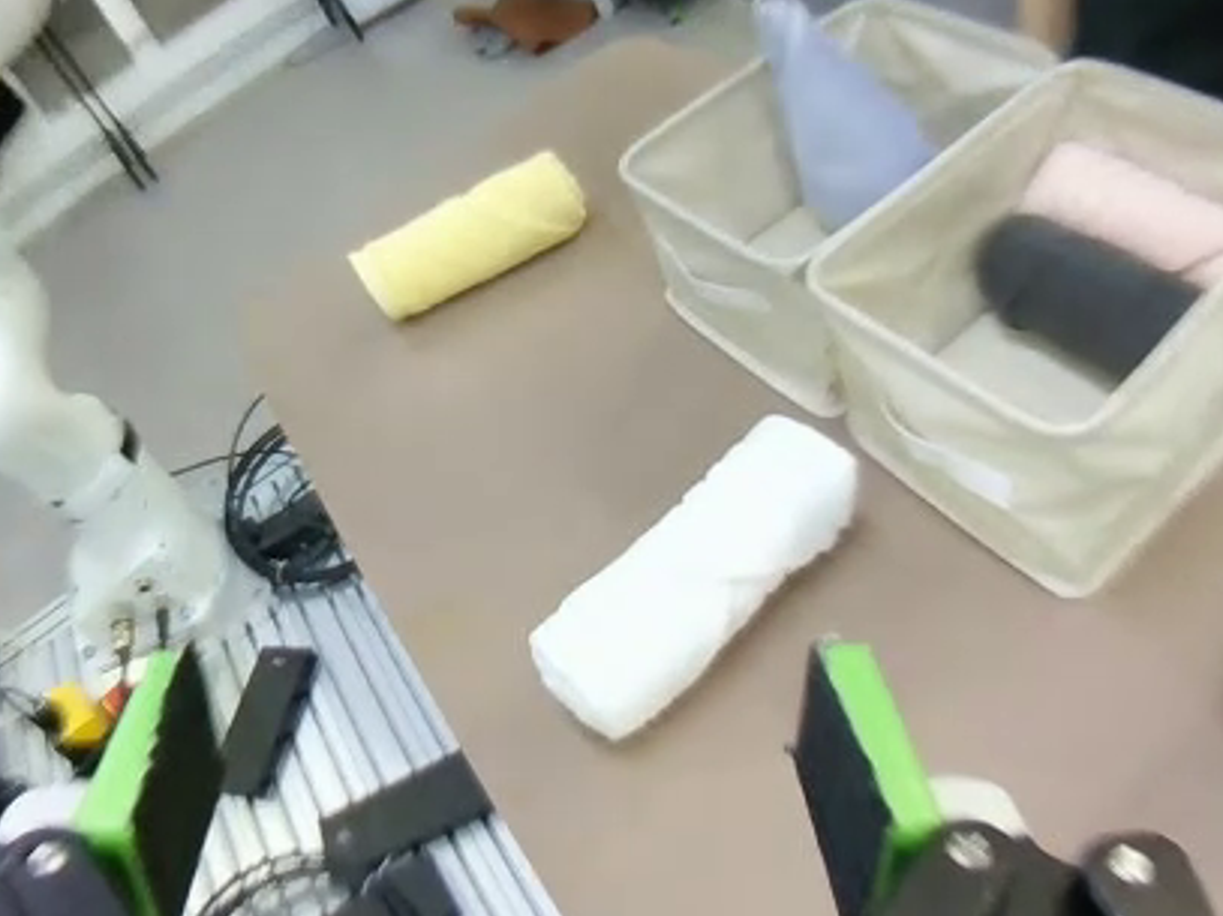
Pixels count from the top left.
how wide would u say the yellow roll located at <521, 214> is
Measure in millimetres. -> Approximately 82 mm.
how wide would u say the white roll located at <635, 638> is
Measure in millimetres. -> Approximately 78 mm.
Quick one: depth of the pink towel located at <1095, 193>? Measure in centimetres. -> The camera is 65.9 cm from the pink towel located at <1095, 193>.
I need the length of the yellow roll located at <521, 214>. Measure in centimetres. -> It's 20.9 cm long.
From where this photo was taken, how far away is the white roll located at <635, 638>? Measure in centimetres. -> 59.5 cm, roughly.
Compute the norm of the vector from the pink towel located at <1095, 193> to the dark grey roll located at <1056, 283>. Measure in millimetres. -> Close to 80 mm.
